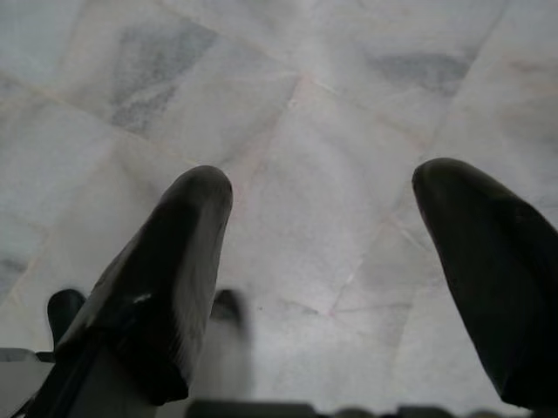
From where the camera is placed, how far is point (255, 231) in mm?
634

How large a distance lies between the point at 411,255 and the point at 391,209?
0.09 m

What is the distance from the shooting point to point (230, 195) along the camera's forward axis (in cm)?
9.7

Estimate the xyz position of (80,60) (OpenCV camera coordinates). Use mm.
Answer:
(-366, -270, 653)

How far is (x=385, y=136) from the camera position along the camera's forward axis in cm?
67.3

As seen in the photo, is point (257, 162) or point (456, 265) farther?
point (257, 162)

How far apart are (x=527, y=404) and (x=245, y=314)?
58.2 centimetres

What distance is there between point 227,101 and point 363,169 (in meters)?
0.29

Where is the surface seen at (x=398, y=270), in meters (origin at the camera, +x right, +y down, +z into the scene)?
(0.225, 0.121, 0.639)

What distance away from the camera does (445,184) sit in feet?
0.29

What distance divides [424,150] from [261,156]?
31.5cm

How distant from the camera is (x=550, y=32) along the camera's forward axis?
75.0cm

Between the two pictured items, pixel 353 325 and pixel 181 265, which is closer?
pixel 181 265

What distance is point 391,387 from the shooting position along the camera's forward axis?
0.62 metres

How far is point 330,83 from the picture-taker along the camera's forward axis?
0.68 metres

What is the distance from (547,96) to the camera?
730 millimetres

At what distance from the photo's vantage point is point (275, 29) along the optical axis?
0.68m

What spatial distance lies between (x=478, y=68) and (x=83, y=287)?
86.6 centimetres

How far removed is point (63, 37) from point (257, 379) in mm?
719

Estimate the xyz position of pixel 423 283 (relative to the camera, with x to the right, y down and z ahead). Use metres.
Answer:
(0.270, 0.145, 0.640)
